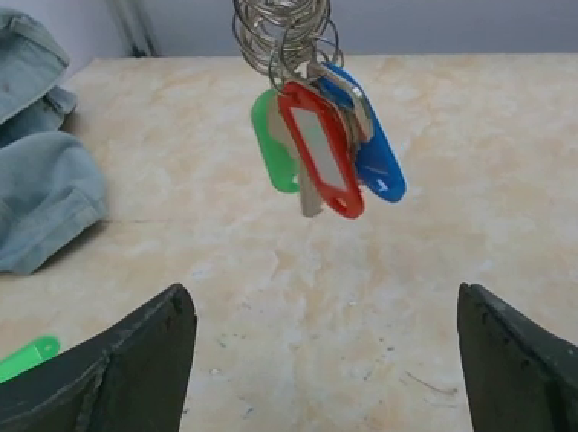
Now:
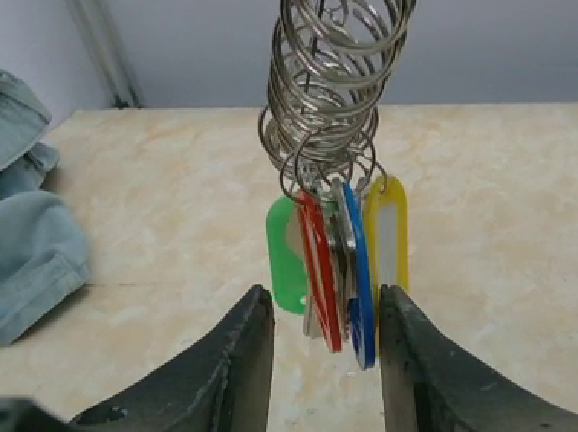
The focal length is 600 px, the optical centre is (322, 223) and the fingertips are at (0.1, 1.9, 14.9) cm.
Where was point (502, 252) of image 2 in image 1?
[504, 194]
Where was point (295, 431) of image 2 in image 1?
[298, 354]
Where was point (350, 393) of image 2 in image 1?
[351, 320]
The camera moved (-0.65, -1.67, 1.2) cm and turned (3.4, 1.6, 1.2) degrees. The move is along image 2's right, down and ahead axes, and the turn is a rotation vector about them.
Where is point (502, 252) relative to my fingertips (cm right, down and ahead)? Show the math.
In image 1: (504, 194)
Lens distortion: small
Without the rotation = (504, 194) rotated by (-3.4, -1.6, -1.2) degrees = (485, 226)
Shift in y = 226 - 252 = -26 px
Pixels from centre = 226 - 223 = 3 px
Depth = (focal length * move down - pixels from centre * move ahead) / shift = (600 * (-1.67) - 3 * 1.2) / (-26) = (-1002 - 3.6) / (-26) = -1005.6 / (-26) = 38.7 cm
Right of the camera = (x - centre x) * depth / focal length = (502 - 322) * 38.7 / 600 = 11.6 cm
Down from the camera = (y - centre y) * depth / focal length = (252 - 223) * 38.7 / 600 = 1.9 cm
Offset = (right, down, depth) - fingertips = (11.6, 1.9, 38.7) - (0.1, 1.9, 14.9) = (11.5, 0.0, 23.8) cm
Between the fingers? no
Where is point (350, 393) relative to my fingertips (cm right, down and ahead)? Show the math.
In image 1: (351, 320)
Lens distortion: small
Without the rotation = (351, 320) rotated by (-3.4, -1.6, -1.2) degrees = (337, 356)
Shift in y = 356 - 393 = -37 px
Pixels from centre = 356 - 223 = 133 px
Depth = (focal length * move down - pixels from centre * move ahead) / shift = (600 * (-1.67) - 133 * 1.2) / (-37) = (-1002 - 159.6) / (-37) = -1161.6 / (-37) = 31.4 cm
Right of the camera = (x - centre x) * depth / focal length = (350 - 322) * 31.4 / 600 = 1.5 cm
Down from the camera = (y - centre y) * depth / focal length = (393 - 223) * 31.4 / 600 = 8.9 cm
Offset = (right, down, depth) - fingertips = (1.5, 8.9, 31.4) - (0.1, 1.9, 14.9) = (1.4, 7.0, 16.5) cm
Between the fingers? no
